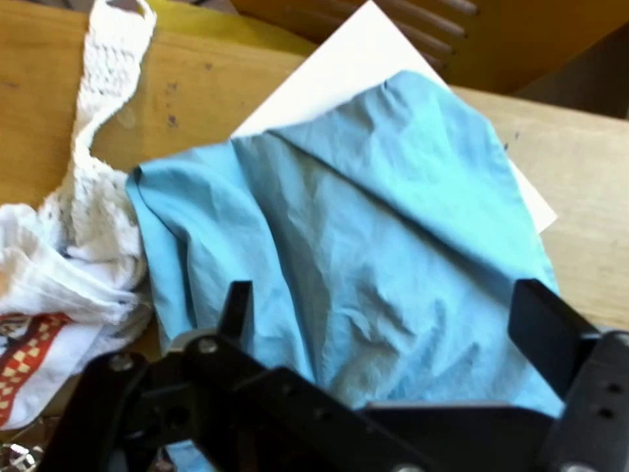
**When you look at this picture and think about how far things are from the camera, which would you say is nearer, pixel (491, 449) or pixel (522, 329)?
[A] pixel (522, 329) [B] pixel (491, 449)**
B

**Let me know the depth of pixel (419, 304).
[A] 105 cm [B] 32 cm [C] 58 cm**
B

**If I'm looking through this camera, how far away is pixel (521, 117)?
[A] 17 cm [B] 37 cm**
B

**Which is closer to the camera if you compare pixel (35, 389) and pixel (407, 410)?
[A] pixel (35, 389) [B] pixel (407, 410)**
B

**How far into the scene is pixel (16, 132), counting from the camera?
[A] 37 cm [B] 74 cm [C] 52 cm**
A

**Length of the straight line joining pixel (419, 304) and pixel (491, 449)?
[A] 23 cm [B] 11 cm**
A

